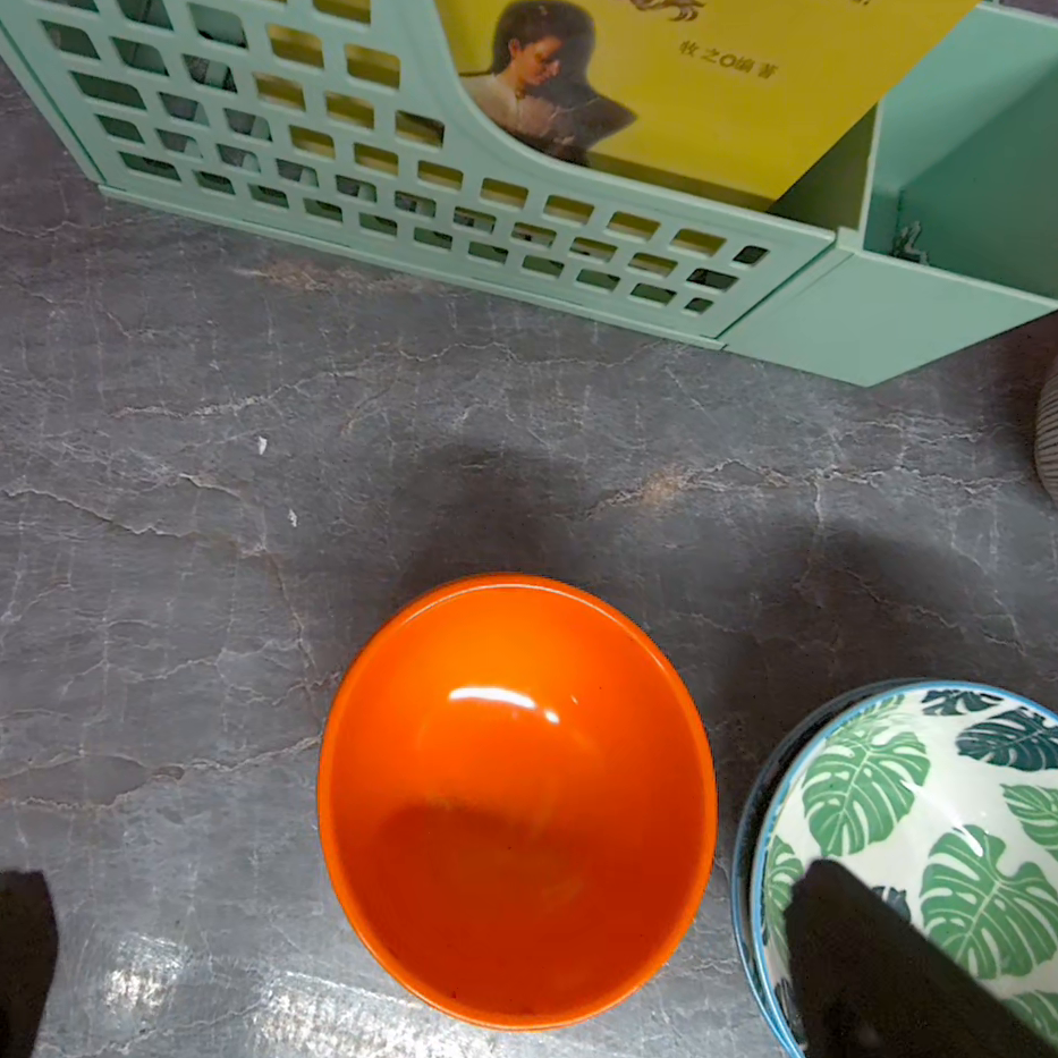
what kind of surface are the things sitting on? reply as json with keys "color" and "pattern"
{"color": "dark grey", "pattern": "marble-like with pale veins"}
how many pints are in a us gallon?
there are 8 pints in a us gallon.
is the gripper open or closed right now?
the gripper is open, with its two dark fingers far apart.
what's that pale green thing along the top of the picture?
a plastic desk organizer or file holder
Looking at the orange bowl located at x=513, y=797, how wide is it in inches?
I'd estimate 4.4 inches.
